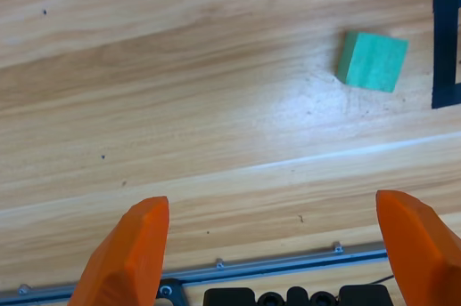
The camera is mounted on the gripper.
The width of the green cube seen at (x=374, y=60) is 55 millimetres.
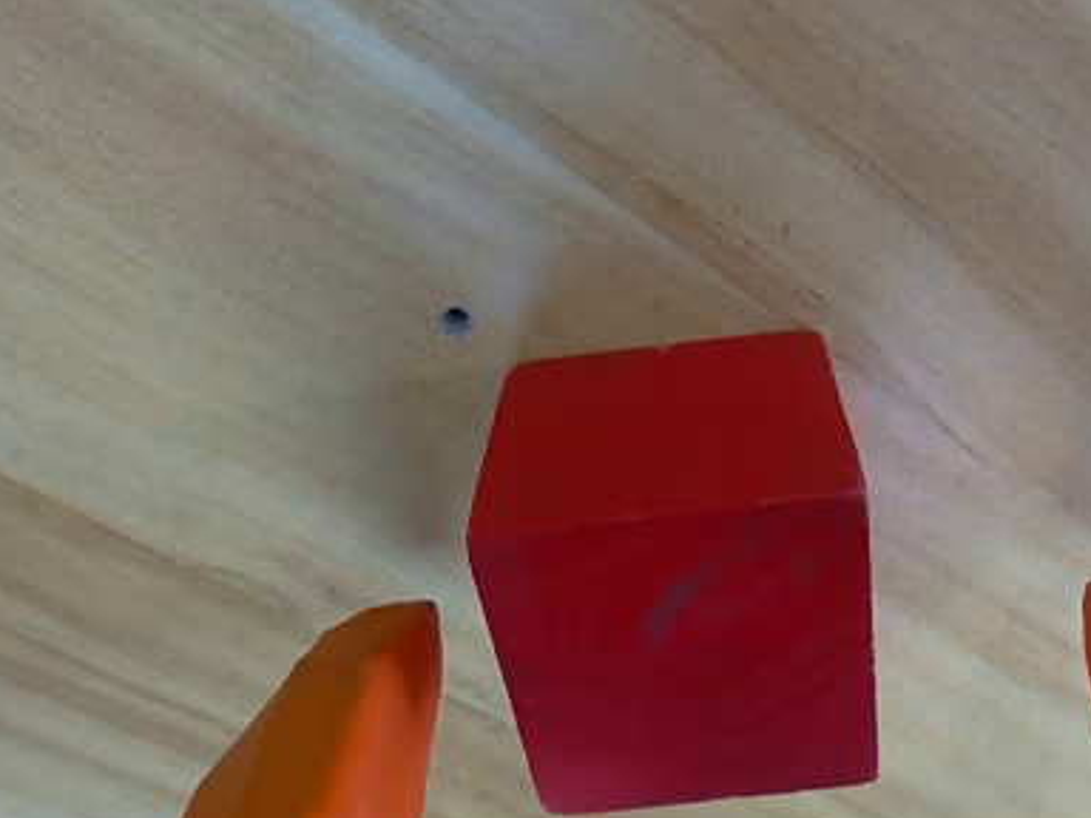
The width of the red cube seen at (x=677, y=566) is 39 millimetres.
